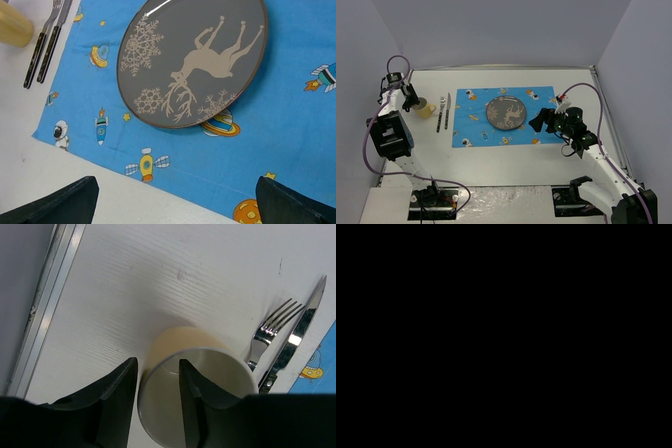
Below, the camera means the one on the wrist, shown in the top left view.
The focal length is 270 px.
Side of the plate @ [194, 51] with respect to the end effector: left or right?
right

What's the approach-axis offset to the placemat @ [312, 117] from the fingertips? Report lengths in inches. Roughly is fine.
4 in

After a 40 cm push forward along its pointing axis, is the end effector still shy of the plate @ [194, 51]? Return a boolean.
false

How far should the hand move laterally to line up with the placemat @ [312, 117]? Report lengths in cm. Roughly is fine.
right: 14 cm

